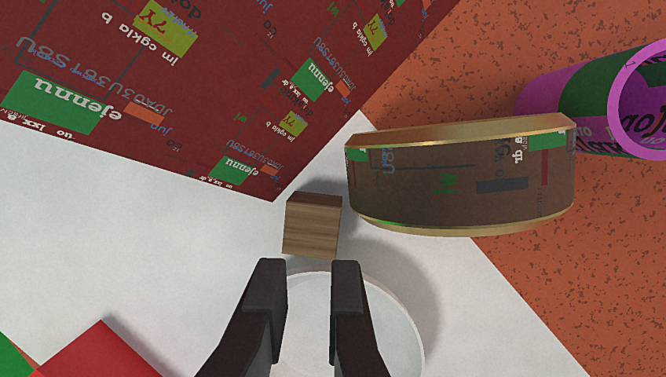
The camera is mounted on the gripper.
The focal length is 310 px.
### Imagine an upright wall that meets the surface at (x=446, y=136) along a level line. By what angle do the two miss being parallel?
approx. 43 deg

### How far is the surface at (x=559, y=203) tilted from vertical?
approx. 59 deg

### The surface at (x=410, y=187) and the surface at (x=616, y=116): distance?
approx. 7.9 centimetres

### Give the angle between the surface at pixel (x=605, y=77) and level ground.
approx. 90 deg

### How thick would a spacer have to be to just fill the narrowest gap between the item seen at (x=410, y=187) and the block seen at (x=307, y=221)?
approx. 0.8 centimetres

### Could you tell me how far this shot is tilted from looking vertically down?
approx. 11 deg

